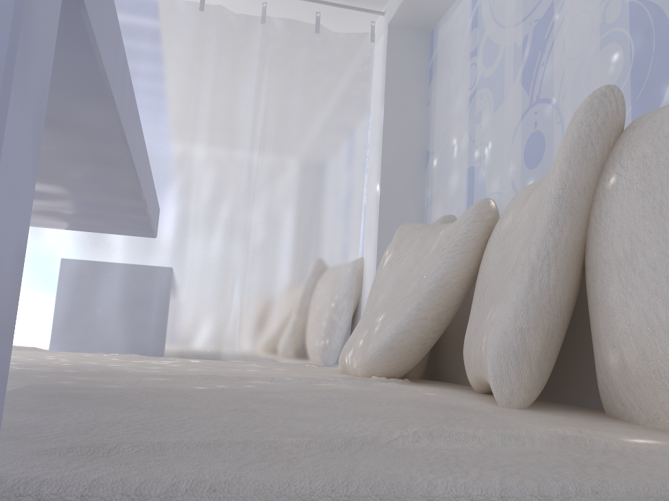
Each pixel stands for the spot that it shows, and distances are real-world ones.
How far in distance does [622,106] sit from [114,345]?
6.32ft

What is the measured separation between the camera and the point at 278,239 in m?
2.49

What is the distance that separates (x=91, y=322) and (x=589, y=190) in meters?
1.90

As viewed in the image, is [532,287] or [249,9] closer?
[532,287]

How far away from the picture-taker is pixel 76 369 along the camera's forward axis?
1177 millimetres

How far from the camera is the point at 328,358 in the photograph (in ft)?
8.14

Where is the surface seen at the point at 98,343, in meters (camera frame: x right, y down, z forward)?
(-0.88, 0.35, 2.27)

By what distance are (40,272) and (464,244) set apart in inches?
64.8

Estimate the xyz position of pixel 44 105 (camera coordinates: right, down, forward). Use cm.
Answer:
(-15, -8, 32)

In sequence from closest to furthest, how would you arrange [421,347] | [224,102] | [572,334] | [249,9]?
[572,334] → [421,347] → [224,102] → [249,9]

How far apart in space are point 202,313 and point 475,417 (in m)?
1.76

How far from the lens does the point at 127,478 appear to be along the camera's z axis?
348 mm

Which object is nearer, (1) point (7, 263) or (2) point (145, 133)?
(1) point (7, 263)

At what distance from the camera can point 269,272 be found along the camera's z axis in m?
2.47

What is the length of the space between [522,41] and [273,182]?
1.10m

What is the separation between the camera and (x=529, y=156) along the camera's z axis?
1.78 metres

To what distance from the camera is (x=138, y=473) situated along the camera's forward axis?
0.36m

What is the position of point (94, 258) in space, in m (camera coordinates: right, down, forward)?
(-0.91, 0.03, 2.29)

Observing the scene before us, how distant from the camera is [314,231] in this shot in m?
2.52

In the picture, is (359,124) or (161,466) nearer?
(161,466)

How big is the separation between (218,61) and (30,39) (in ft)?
7.77

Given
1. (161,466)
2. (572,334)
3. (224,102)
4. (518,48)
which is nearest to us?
(161,466)

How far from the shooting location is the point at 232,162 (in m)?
2.49
